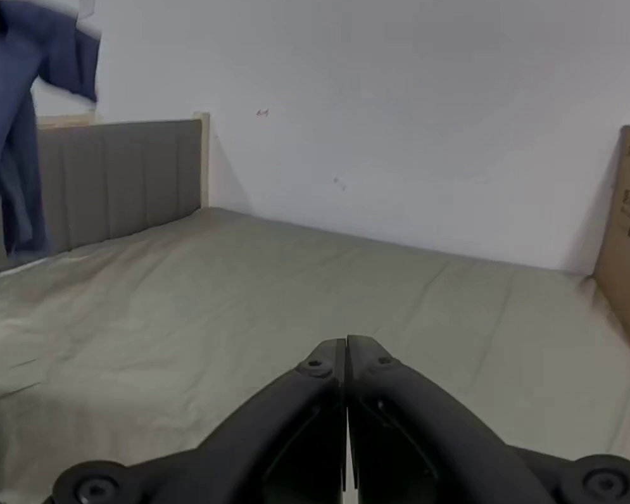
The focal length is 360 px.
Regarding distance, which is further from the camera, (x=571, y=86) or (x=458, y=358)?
(x=571, y=86)

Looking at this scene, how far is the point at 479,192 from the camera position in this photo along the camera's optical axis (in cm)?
104.0

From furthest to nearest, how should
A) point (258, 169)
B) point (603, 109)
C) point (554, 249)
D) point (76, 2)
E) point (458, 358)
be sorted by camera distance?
1. point (76, 2)
2. point (258, 169)
3. point (554, 249)
4. point (603, 109)
5. point (458, 358)

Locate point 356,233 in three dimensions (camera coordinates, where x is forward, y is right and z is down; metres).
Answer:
(1.263, 0.146, -0.062)

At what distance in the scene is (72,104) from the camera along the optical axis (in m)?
1.75

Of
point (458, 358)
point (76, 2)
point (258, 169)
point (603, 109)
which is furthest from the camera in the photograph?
point (76, 2)

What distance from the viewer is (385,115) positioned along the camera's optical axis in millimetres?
1080

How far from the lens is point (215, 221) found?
1289mm

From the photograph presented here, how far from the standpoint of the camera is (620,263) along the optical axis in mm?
761

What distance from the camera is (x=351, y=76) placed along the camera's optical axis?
1.08 metres

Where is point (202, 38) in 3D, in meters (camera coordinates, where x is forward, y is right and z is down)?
(1.266, -0.491, -0.855)

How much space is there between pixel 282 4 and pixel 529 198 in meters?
1.09

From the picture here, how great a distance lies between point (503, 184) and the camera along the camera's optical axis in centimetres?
100.2

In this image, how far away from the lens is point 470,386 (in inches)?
21.83

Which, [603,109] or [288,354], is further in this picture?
[603,109]

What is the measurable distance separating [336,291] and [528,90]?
2.664ft

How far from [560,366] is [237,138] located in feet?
4.20

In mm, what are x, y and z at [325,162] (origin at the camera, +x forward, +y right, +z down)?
(1221, 35, -309)

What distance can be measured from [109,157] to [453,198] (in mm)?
1090

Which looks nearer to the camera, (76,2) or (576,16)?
(576,16)

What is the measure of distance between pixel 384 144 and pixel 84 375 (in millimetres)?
1025

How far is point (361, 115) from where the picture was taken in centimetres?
111.3

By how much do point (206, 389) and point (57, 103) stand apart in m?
2.29
